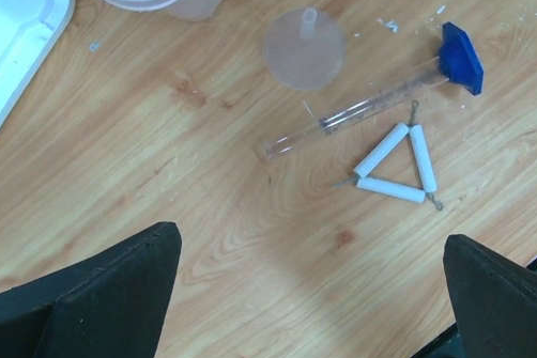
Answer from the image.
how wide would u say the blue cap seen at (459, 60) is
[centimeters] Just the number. 2.7
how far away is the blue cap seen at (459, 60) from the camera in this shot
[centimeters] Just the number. 33.3
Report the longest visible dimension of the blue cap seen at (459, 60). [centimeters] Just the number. 5.6
